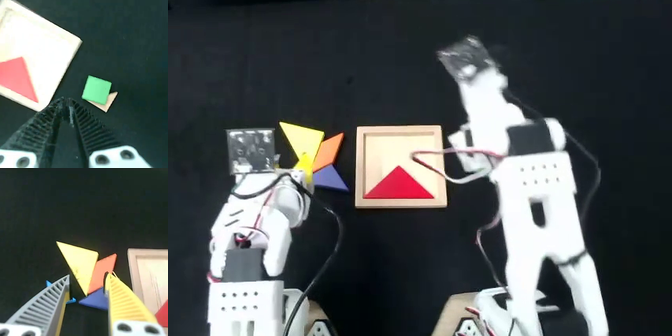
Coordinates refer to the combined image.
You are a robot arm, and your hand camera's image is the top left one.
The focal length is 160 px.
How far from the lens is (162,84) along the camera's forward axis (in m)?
0.263

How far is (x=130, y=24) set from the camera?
0.819ft

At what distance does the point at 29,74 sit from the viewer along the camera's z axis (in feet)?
0.719

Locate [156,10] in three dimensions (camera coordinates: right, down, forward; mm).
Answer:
(116, -117, 258)

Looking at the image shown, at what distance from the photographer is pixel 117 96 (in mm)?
247

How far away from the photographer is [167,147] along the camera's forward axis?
0.267 meters

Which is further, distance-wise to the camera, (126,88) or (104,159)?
(126,88)

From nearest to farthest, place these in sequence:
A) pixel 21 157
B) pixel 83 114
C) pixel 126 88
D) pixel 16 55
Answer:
pixel 21 157 → pixel 83 114 → pixel 16 55 → pixel 126 88

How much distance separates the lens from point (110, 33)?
243 mm

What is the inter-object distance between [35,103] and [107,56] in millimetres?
127

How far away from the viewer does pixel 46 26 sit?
221 mm

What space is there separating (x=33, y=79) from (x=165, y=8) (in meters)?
0.236

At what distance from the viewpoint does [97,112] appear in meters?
0.241

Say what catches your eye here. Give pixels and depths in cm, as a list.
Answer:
- green square (96, 89): 22.4 cm

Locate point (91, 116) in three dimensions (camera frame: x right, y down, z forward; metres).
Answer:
(0.005, 0.022, 0.108)

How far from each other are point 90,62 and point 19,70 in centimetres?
10.2

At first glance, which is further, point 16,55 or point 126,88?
point 126,88

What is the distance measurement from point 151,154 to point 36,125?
0.231 m
